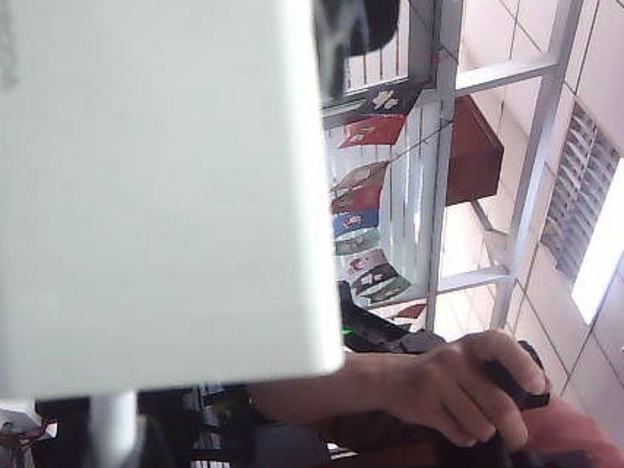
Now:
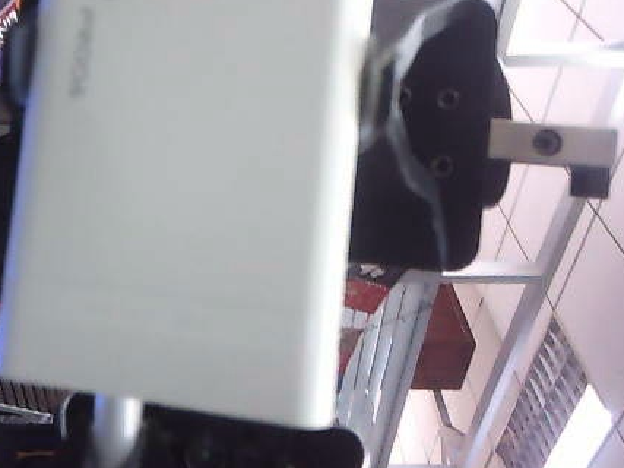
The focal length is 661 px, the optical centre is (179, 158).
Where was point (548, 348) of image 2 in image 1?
[576, 133]
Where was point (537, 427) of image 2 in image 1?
[576, 211]
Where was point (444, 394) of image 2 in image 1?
[481, 201]
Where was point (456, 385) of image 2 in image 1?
[491, 190]
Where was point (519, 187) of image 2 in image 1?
out of view
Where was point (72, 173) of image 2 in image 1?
moved
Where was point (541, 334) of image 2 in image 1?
[565, 121]
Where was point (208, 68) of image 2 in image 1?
moved
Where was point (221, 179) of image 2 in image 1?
moved
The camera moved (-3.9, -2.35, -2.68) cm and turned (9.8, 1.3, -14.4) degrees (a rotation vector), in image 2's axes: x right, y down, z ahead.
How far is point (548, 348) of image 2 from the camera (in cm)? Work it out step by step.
In image 1: (576, 133)
Lens distortion: small
With the camera's turn undone = (576, 133) rotated by (-9.8, -1.3, 14.4) degrees = (544, 344)
Parallax in x = 544 - 548 = -4 px, too small to triangulate
Depth ≈ 303.5 cm
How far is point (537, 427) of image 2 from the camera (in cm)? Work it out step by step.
In image 1: (576, 211)
Lens distortion: small
With the camera's turn undone = (576, 211) rotated by (-9.8, -1.3, 14.4) degrees = (531, 424)
Parallax in x = 531 - 537 = -6 px, too small to triangulate
Depth ≈ 319.5 cm
